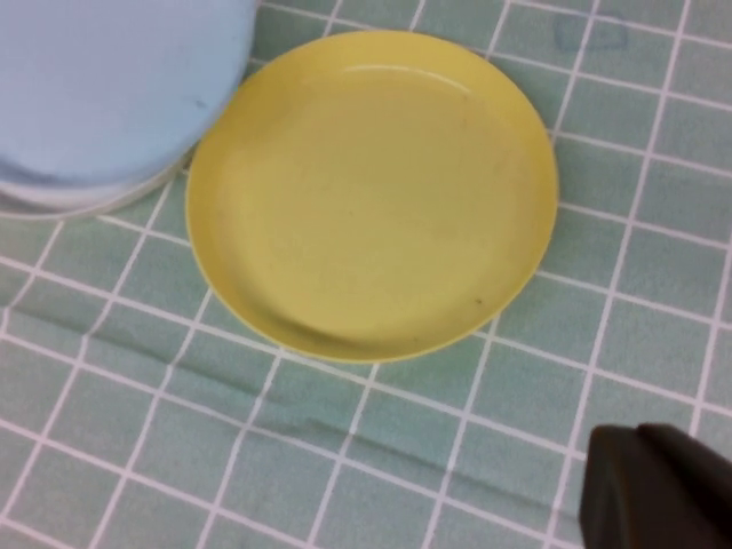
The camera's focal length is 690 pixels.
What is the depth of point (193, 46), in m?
0.411
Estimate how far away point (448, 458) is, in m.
0.329
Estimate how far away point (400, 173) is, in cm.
38.0
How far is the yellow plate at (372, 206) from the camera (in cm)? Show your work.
Real size ≈ 19.3 cm
Edges: (272, 339), (476, 56)
Size in pixels = √((476 - 272)² + (339 - 56)²) = 349 px
Depth = focal length · real size / size in pixels = 690 · 19.3 / 349 = 38.2 cm
